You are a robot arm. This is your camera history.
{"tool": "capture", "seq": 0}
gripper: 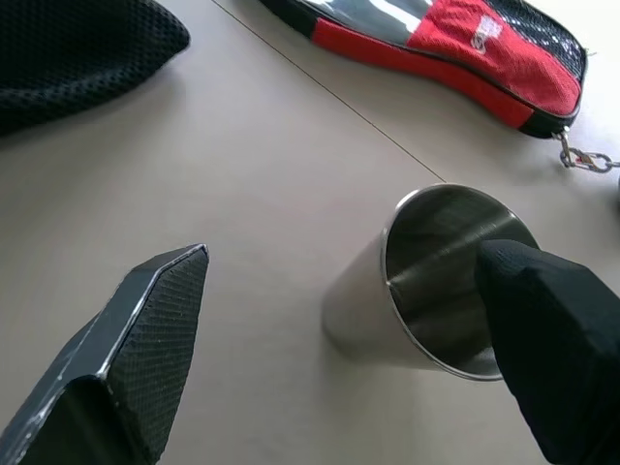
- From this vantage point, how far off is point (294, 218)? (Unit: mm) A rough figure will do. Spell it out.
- one hundred ninety-five millimetres
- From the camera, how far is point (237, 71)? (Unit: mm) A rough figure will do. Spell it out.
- two hundred twenty-two millimetres
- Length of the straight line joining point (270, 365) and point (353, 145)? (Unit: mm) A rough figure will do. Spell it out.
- one hundred thirty-three millimetres
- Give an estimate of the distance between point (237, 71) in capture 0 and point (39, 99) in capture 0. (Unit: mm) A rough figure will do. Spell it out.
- one hundred two millimetres
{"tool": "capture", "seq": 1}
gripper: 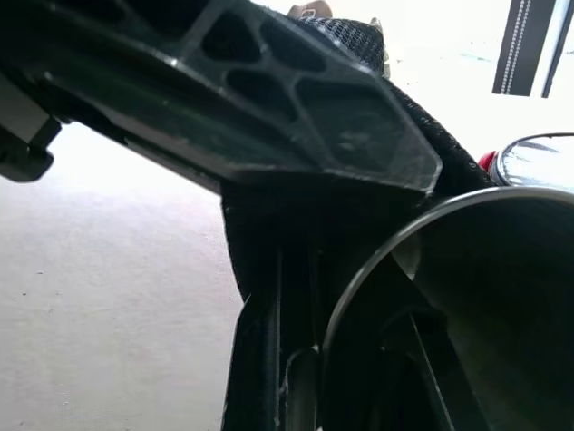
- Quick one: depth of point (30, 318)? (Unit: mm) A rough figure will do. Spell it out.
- one hundred eighty-two millimetres
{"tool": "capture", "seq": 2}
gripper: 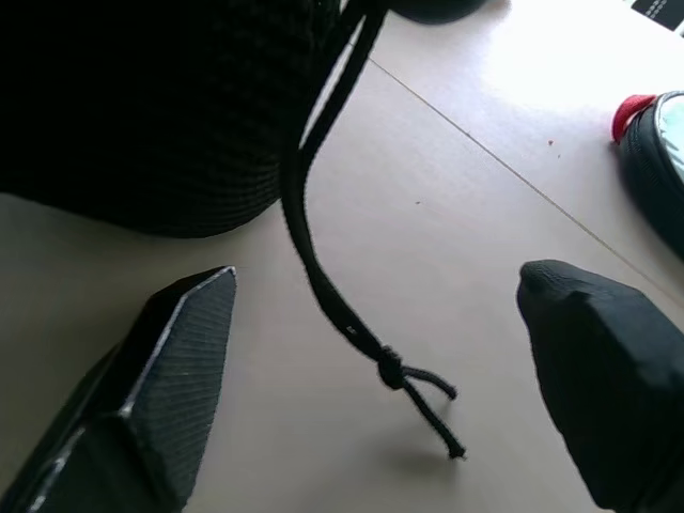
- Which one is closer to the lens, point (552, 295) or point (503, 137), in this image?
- point (552, 295)
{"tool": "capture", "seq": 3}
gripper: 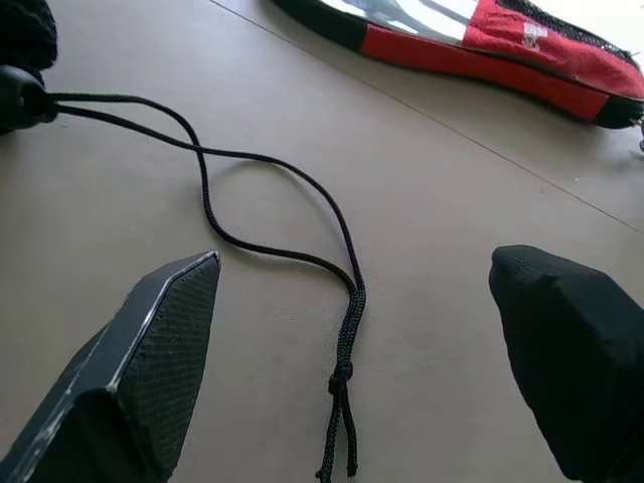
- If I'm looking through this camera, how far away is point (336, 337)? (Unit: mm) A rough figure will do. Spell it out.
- one hundred twenty-eight millimetres
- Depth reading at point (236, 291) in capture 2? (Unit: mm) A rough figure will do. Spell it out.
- one hundred four millimetres
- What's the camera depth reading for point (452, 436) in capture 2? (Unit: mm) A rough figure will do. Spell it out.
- ninety-seven millimetres
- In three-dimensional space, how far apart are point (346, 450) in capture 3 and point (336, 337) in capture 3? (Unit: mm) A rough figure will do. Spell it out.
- thirty-three millimetres
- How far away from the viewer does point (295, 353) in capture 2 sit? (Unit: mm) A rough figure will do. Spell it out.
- ninety-seven millimetres
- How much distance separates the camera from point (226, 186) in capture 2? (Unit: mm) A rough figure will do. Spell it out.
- one hundred two millimetres
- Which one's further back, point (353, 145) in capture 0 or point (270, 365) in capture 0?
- point (353, 145) in capture 0
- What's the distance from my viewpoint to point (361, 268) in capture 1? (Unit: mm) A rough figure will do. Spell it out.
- sixty-two millimetres
